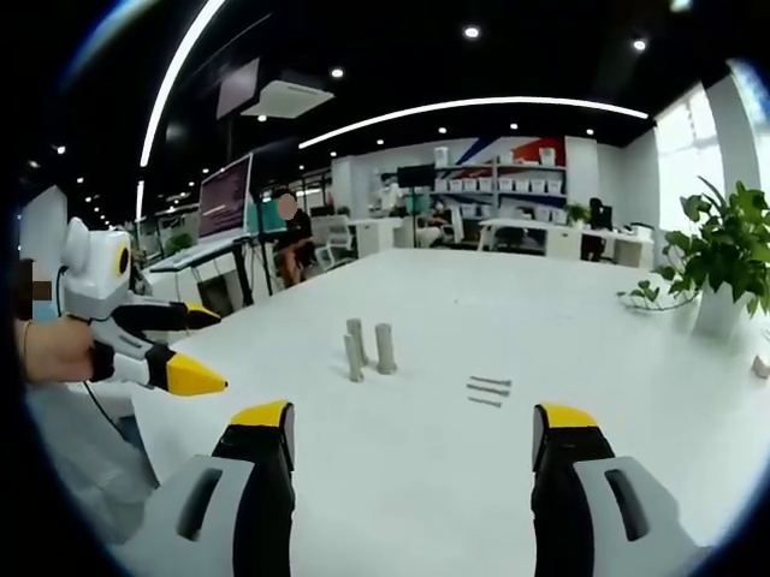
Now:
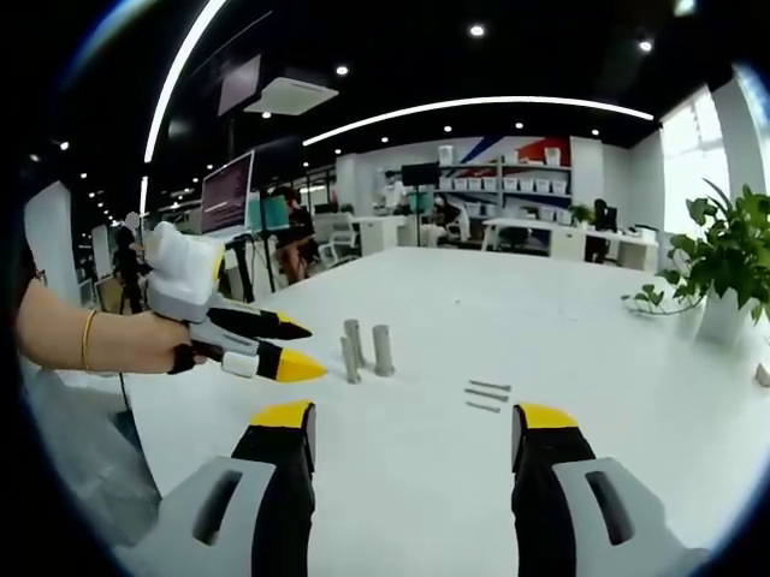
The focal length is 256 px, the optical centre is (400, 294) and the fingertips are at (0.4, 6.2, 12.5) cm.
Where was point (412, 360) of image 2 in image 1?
[413, 357]
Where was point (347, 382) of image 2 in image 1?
[350, 381]
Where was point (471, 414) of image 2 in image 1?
[473, 410]
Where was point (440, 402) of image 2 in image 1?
[443, 398]
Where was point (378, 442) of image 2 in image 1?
[383, 438]
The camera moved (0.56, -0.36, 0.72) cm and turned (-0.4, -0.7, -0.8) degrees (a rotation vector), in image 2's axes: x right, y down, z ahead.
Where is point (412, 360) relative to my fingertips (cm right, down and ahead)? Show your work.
Match in image 1: (413, 357)
Lens distortion: small
With the camera's turn undone = (413, 357) rotated by (0.4, 0.7, 0.8) degrees = (415, 355)
Parallax in y = 355 - 360 = -5 px, too small to triangulate
Depth by eye ~ 34.5 cm
Right of the camera ~ 1.6 cm
Down from the camera ~ 9.1 cm
Offset = (right, down, depth) - fingertips = (1.6, 9.1, 34.5) - (0.4, 6.2, 12.5) = (1.2, 2.9, 22.0) cm
Would the fingertips close on that exact spot? no
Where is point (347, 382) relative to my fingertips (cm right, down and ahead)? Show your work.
Match in image 1: (350, 381)
Lens distortion: small
With the camera's turn undone = (350, 381) rotated by (0.4, 0.7, 0.8) degrees = (352, 378)
Parallax in x = 352 - 347 = 5 px, too small to triangulate
Depth by eye ~ 30.1 cm
Right of the camera ~ -6.7 cm
Down from the camera ~ 11.1 cm
Offset = (right, down, depth) - fingertips = (-6.7, 11.1, 30.1) - (0.4, 6.2, 12.5) = (-7.1, 4.9, 17.6) cm
Would the fingertips close on that exact spot? no
